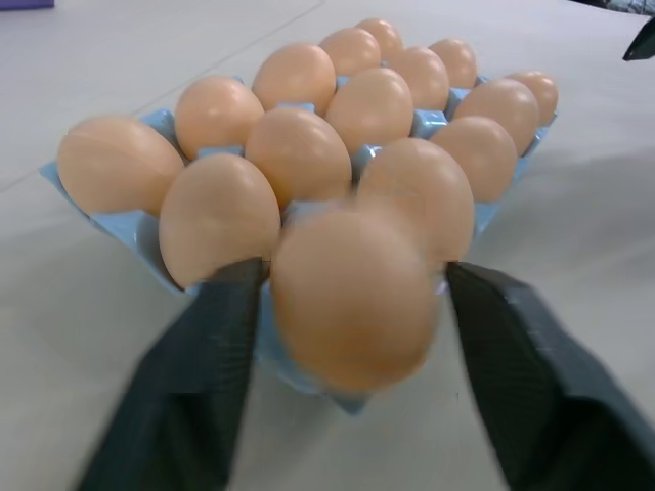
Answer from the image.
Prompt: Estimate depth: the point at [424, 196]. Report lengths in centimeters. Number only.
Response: 12.5

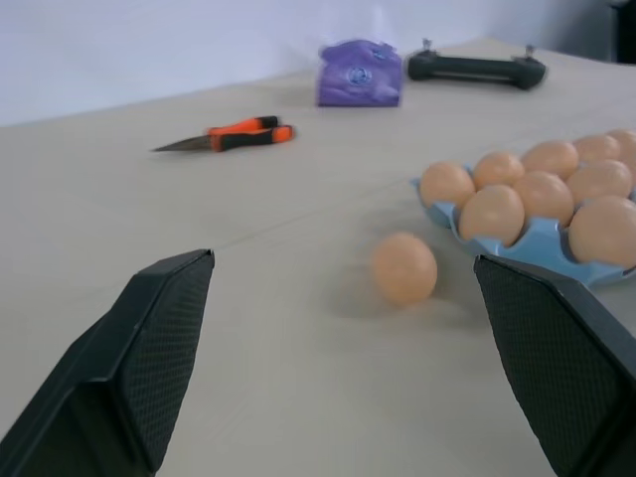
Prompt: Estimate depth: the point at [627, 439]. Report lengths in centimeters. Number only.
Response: 5.6

